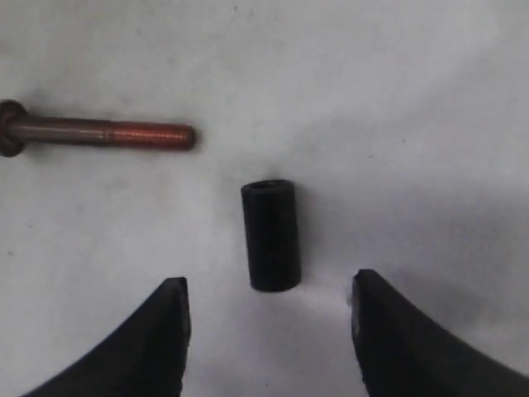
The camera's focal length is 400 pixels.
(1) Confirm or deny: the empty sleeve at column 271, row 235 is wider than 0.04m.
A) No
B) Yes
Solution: A) No
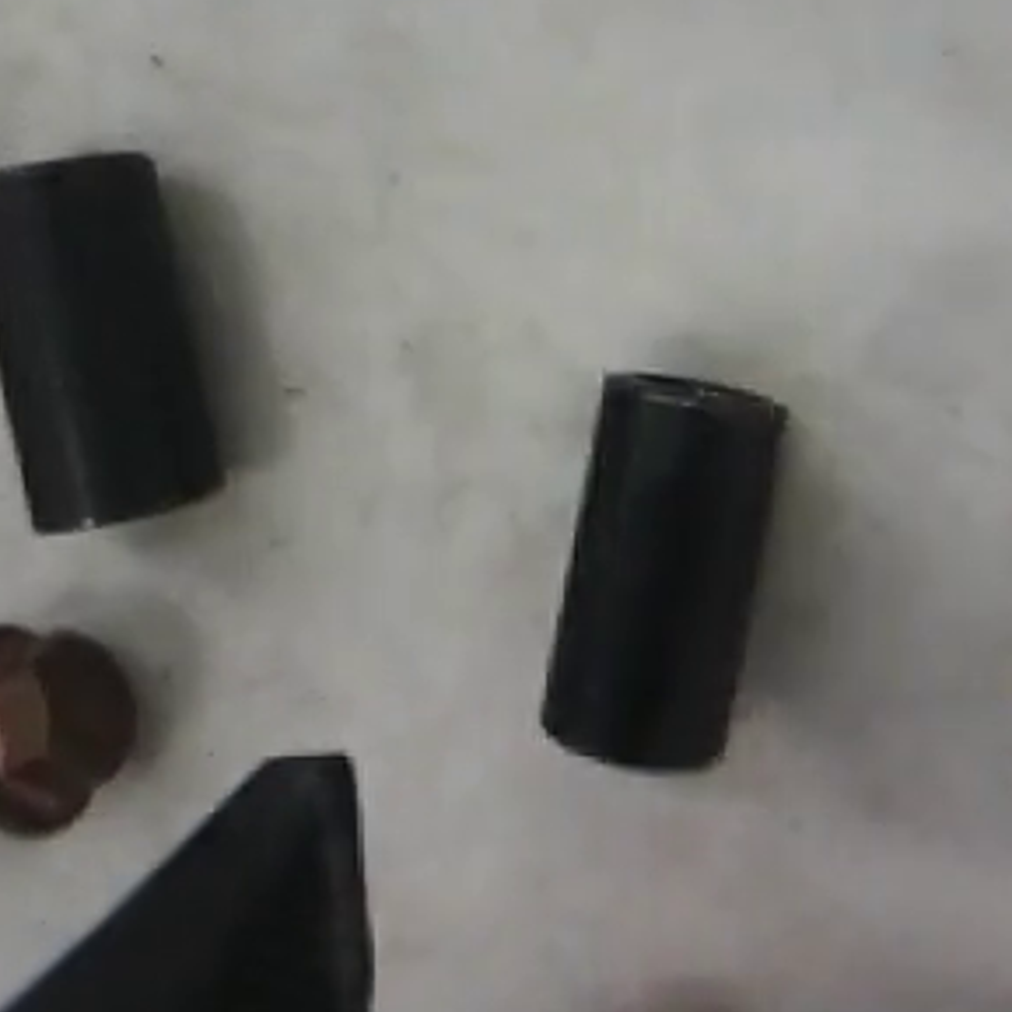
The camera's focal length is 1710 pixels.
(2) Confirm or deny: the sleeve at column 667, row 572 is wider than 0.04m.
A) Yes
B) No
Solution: B) No
